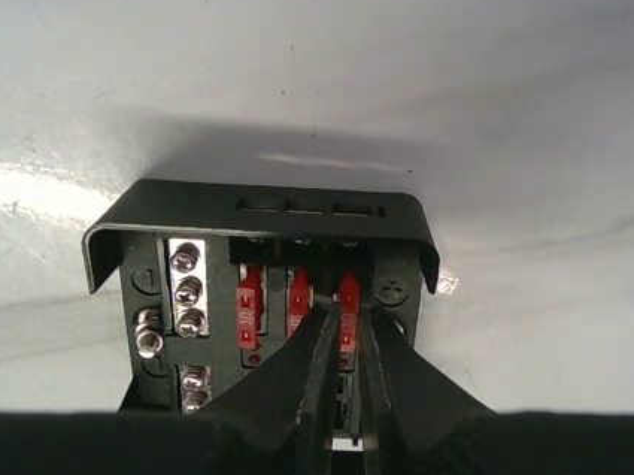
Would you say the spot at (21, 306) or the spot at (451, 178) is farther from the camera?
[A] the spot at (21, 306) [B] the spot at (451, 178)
[A] the spot at (21, 306)
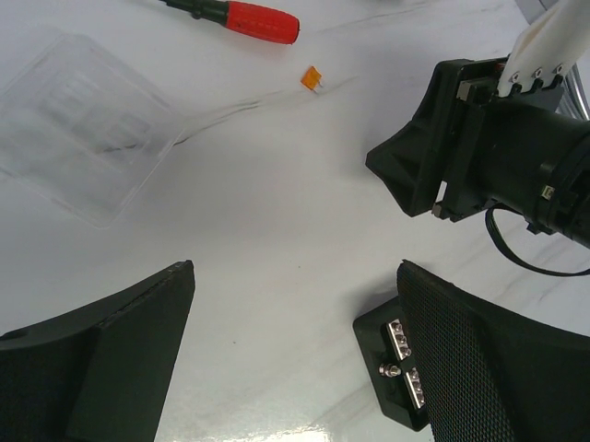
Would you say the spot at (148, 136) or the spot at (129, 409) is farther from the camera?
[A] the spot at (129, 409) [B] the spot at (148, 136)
[B] the spot at (148, 136)
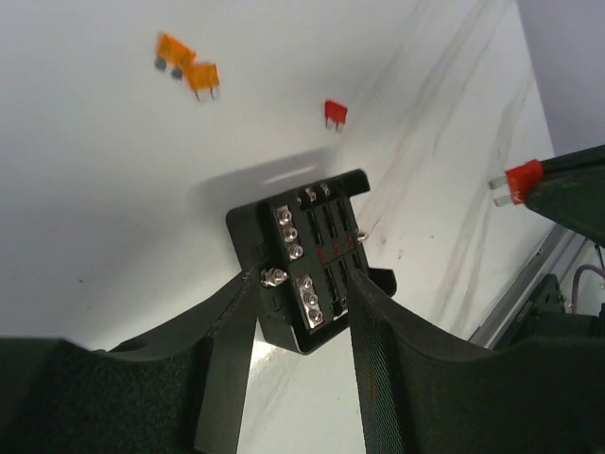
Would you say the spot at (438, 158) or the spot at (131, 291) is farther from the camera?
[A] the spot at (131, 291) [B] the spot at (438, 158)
[B] the spot at (438, 158)
